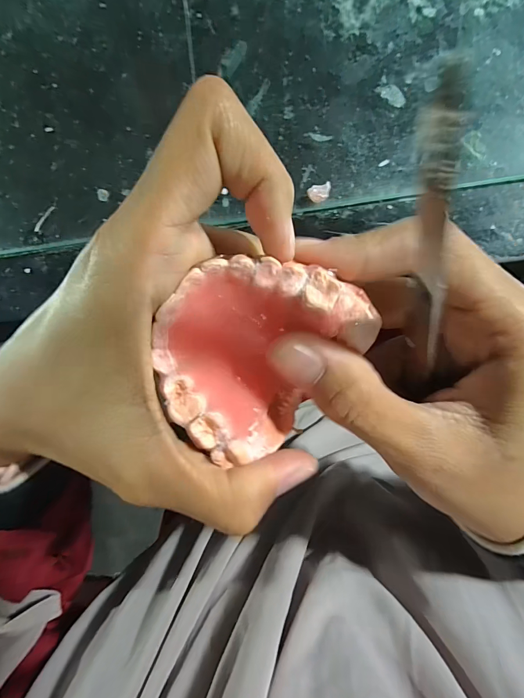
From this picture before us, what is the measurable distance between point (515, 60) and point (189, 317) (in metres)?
0.164

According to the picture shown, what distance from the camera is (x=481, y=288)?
93 mm

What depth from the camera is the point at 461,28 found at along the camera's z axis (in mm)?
135

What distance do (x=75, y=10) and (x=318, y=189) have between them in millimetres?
140

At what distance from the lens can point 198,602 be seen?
6.82 inches

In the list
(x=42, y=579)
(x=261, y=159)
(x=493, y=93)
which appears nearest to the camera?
(x=261, y=159)

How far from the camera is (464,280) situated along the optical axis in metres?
0.094

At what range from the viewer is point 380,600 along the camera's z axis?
15.8cm

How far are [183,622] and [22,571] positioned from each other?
10.1 cm

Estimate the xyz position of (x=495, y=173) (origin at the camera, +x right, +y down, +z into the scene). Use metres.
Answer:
(0.096, -0.072, 0.139)

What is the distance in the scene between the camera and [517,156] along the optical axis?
0.452 feet

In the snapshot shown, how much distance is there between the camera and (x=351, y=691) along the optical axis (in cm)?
12.6

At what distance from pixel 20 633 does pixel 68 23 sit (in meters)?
0.305

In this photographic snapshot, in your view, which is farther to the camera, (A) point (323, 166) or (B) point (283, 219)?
(A) point (323, 166)

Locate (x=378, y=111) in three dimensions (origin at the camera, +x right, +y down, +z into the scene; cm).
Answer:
(4.9, -10.1, 14.4)

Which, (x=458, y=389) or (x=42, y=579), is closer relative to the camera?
(x=458, y=389)

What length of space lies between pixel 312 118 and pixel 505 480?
6.13 inches

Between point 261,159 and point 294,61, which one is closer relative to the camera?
point 261,159

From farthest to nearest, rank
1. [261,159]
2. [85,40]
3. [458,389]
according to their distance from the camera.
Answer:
1. [85,40]
2. [458,389]
3. [261,159]

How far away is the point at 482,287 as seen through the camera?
93mm

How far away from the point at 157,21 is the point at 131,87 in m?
0.030

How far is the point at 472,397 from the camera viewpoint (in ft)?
0.343

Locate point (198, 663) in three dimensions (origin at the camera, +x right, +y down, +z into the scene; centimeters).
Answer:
(-2.8, 13.8, 14.9)
